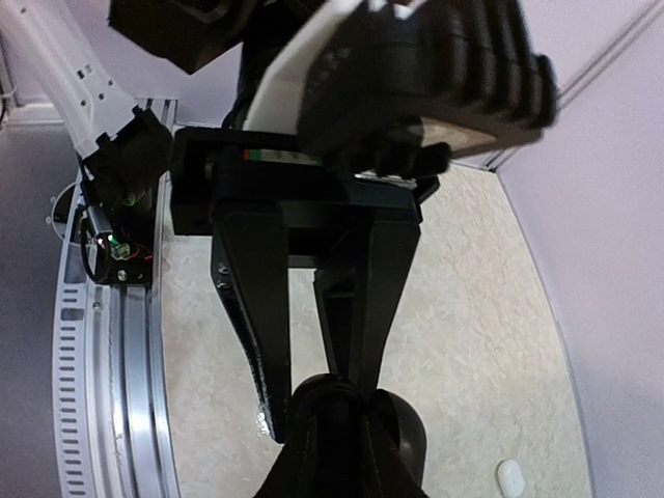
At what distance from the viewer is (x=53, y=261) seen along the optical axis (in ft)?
1.067

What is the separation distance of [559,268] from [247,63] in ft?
2.434

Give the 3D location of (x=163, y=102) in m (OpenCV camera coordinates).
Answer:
(-0.275, -0.234, 0.494)

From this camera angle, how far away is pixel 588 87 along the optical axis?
0.561m

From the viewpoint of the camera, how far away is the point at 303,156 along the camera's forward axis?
0.113 meters

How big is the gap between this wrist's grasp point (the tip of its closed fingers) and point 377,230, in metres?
0.063

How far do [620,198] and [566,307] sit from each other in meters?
0.255

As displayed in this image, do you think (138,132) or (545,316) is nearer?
(138,132)

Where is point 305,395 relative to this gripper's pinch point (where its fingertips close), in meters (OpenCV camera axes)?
(-0.010, -0.008, 0.006)

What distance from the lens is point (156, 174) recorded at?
309 mm

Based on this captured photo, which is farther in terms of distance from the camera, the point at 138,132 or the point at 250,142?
the point at 138,132

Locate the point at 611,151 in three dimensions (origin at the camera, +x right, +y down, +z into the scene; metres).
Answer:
(0.552, -0.189, 0.534)

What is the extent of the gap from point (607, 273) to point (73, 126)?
846 mm

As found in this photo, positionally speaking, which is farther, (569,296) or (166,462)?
(569,296)

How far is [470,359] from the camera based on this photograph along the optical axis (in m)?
0.497

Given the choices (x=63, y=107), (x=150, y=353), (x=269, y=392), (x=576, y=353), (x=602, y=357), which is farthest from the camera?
(x=576, y=353)

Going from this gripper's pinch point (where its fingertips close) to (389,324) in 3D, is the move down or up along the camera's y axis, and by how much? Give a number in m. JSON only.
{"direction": "up", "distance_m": 0.027}

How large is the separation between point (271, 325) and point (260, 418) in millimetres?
302

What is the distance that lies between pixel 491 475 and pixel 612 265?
17.78 inches

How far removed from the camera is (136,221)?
0.357m

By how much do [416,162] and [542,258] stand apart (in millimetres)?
767

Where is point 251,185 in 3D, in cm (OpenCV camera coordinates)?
(-2.4, -1.9, 10.3)

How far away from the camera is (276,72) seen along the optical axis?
0.283 feet

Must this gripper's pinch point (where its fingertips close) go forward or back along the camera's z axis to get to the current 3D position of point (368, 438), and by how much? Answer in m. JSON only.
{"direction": "back", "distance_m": 0.017}

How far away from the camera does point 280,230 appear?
0.103m

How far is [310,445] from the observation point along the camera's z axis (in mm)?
74

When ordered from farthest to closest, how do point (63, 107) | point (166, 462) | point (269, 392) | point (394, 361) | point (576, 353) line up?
point (576, 353) > point (394, 361) > point (166, 462) > point (63, 107) > point (269, 392)
